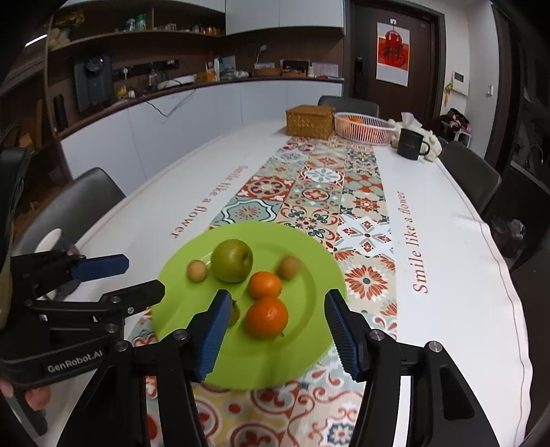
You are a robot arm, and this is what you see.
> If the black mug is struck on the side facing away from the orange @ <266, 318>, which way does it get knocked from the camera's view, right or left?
left
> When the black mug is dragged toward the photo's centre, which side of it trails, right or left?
right
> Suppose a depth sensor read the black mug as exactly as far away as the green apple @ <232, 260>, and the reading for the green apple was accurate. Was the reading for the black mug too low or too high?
too low
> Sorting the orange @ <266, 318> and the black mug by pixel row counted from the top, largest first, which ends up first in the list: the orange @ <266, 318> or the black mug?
the orange
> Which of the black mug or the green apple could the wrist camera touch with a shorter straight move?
the green apple
